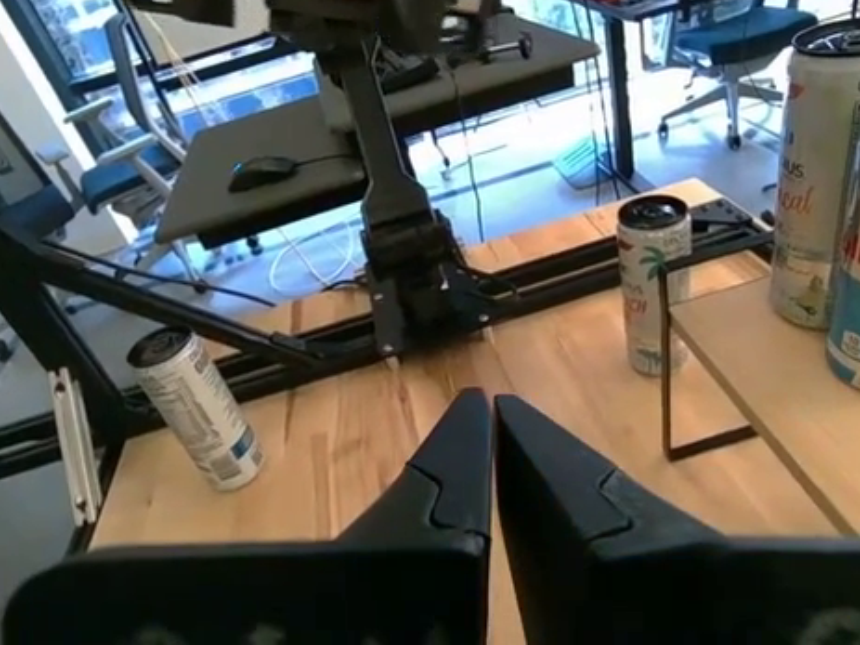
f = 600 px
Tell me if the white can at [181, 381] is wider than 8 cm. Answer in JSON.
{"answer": false}

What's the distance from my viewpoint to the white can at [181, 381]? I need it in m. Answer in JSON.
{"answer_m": 0.482}

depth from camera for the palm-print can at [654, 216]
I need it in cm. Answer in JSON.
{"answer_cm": 47.7}

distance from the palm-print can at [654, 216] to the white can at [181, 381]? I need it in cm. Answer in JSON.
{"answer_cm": 40.1}

